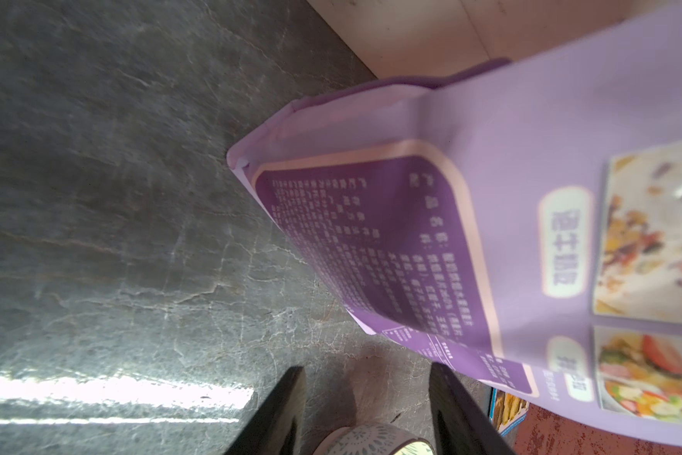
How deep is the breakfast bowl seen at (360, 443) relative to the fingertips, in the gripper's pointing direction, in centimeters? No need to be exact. 3
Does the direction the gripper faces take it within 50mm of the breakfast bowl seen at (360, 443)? No.
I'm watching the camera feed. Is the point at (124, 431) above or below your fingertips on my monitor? Below.
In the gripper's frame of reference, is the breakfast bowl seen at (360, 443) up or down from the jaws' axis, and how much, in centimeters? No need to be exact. down: 11
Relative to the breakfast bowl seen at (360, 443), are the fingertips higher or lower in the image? Higher.
